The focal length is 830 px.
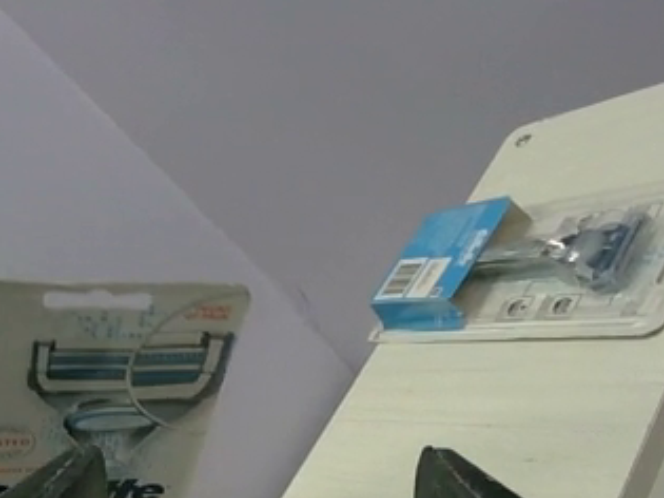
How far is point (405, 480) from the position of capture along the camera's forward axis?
15.74 inches

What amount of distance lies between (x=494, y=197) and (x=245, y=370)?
577 mm

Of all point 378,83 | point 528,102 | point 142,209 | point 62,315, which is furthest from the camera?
point 142,209

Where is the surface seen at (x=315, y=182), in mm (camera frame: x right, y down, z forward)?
(-20, -70, 914)

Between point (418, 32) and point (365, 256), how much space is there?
316mm

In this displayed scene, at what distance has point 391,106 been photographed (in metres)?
0.785

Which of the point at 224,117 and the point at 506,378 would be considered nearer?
the point at 506,378

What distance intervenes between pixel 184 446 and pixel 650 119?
336mm

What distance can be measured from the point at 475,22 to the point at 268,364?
0.553 meters

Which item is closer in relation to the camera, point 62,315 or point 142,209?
point 62,315

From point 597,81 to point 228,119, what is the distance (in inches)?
15.41

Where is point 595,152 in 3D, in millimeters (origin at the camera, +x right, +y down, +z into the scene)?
(154, -55, 513)

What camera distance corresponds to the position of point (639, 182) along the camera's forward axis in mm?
459

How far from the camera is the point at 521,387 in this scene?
0.398m

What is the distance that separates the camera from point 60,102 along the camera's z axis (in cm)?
95.5

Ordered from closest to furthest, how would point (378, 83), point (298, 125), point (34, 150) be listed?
point (378, 83) < point (298, 125) < point (34, 150)

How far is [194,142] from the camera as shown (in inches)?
37.89

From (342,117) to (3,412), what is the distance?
0.586 metres

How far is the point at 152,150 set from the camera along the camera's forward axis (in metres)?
1.011

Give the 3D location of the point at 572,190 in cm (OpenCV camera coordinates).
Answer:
(13.7, -3.2, 49.7)

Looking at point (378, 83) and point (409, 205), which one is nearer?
point (378, 83)

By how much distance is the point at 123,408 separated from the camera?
0.302 meters

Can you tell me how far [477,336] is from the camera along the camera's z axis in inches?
17.67
